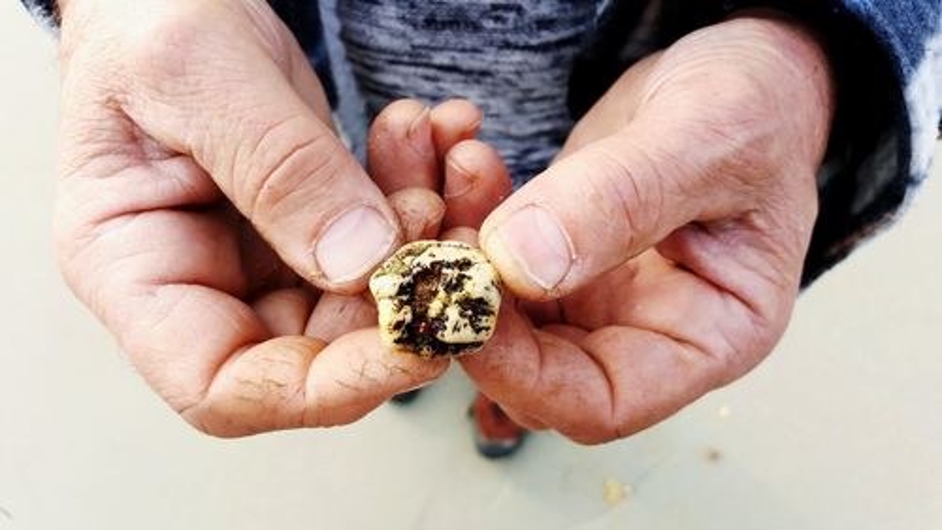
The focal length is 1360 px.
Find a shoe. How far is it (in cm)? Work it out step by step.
Pixel: (494, 429)
Edges: (475, 398), (511, 453)
Size in the image = sqrt((511 - 475)**2 + (453 - 398)**2) = 66 px
Physical size ~ 12.0 cm
Depth = focal length * physical size / size in the image = 1360 * 12.0 / 66 = 247.3 cm
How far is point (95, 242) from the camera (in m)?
1.680
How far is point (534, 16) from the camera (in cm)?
198.4
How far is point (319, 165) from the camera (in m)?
1.541
